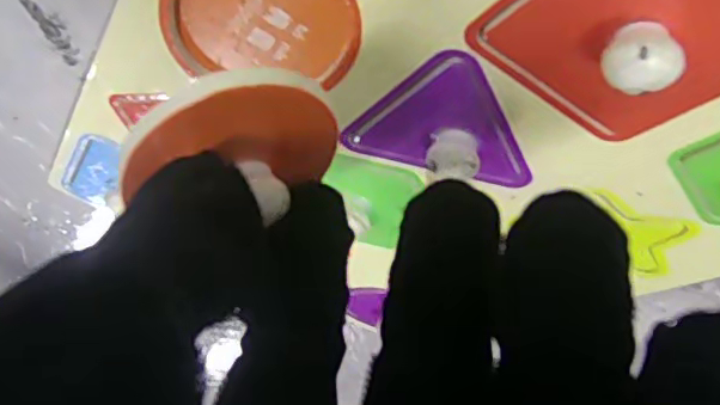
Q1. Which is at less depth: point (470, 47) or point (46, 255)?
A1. point (470, 47)

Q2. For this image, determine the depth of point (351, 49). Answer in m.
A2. I'd say 0.151 m.

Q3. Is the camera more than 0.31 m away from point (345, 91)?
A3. no

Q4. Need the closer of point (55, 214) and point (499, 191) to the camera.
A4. It's point (499, 191).

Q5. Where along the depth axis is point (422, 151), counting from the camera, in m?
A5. 0.177 m from the camera.

